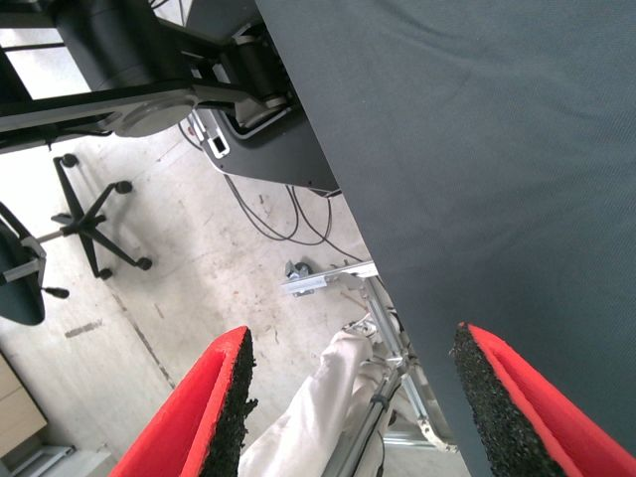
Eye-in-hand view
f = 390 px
Tell me the distance from the camera to the spot at pixel x=208, y=282.
[1] 7.791 m
[2] 2.991 m
[3] 1.853 m
[4] 4.827 m
3
Tell me the distance from the camera to the spot at pixel x=503, y=368.
[1] 0.016 m
[2] 0.075 m
[3] 0.035 m
2
Tell me the distance from the camera to the spot at pixel x=492, y=316.
[1] 0.819 m
[2] 0.362 m
[3] 0.545 m
[4] 0.241 m
4
